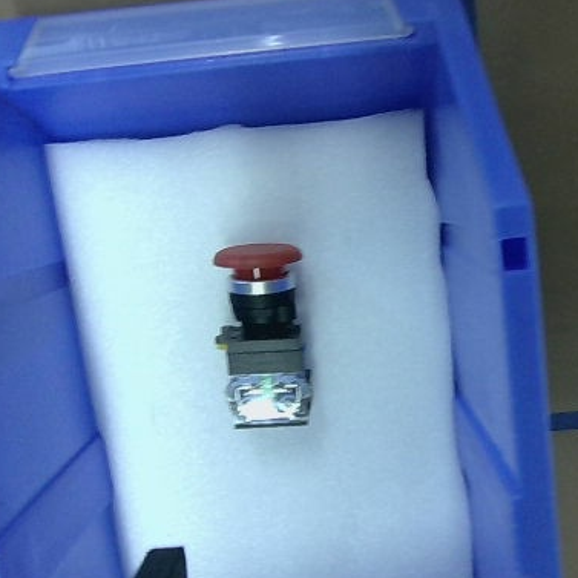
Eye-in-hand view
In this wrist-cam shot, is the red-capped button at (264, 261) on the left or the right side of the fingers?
left
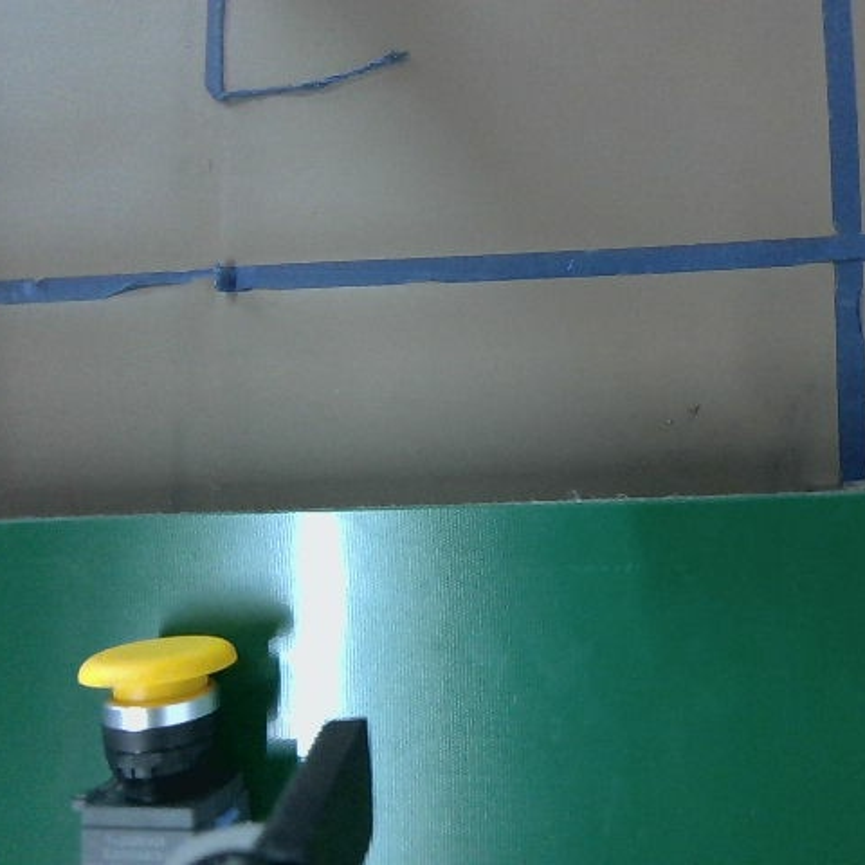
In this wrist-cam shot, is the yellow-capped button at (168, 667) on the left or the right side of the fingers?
left
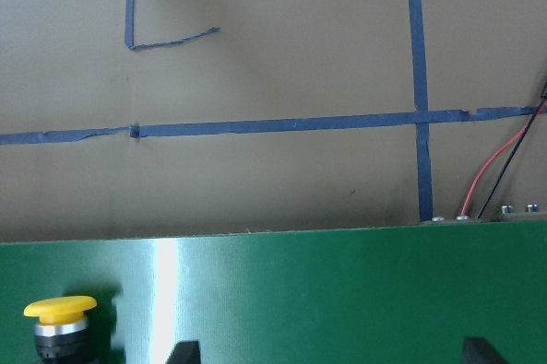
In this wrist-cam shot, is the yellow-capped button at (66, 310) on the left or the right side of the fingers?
left
